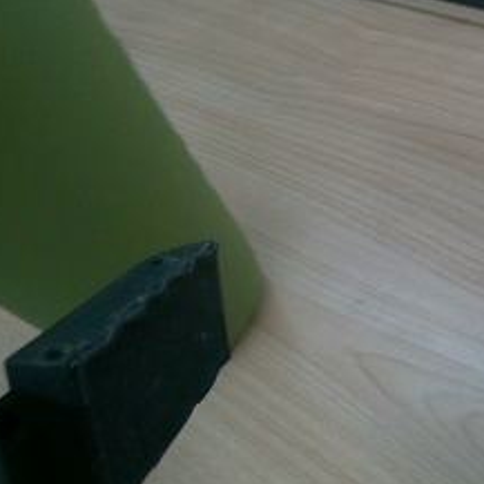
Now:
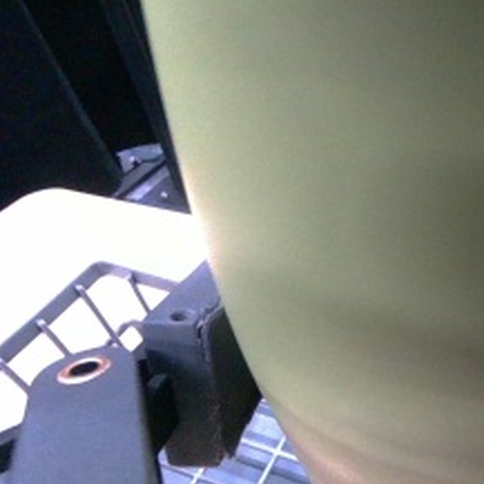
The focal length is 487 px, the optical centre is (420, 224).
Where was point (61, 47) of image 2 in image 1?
out of view
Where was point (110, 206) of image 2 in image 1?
out of view
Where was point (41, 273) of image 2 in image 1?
out of view
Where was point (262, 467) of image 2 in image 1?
out of view
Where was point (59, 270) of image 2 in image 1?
out of view
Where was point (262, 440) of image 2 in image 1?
out of view
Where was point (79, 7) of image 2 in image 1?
out of view
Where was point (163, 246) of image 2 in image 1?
out of view
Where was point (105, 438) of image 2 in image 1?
out of view
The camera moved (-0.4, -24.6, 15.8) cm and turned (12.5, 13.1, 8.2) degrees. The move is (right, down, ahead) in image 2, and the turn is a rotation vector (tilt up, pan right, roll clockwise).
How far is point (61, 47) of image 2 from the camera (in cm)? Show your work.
In image 1: out of view, so can't triangulate
Depth by eye ≈ 110.0 cm
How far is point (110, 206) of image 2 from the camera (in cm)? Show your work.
In image 1: out of view, so can't triangulate
Depth by eye ≈ 42.0 cm
